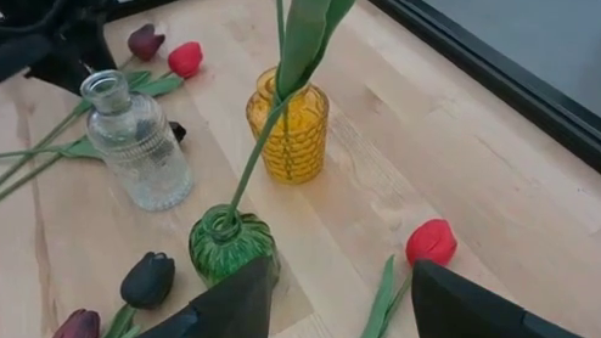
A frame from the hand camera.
Suppose the camera faces due south. Is the red tulip at (77,336) on the east or west side of the green vase?
Answer: east
If I want to set a napkin beside the green vase on the side facing the red tulip at (77,336), which side of the green vase is that in the image, left or right?
Answer: left
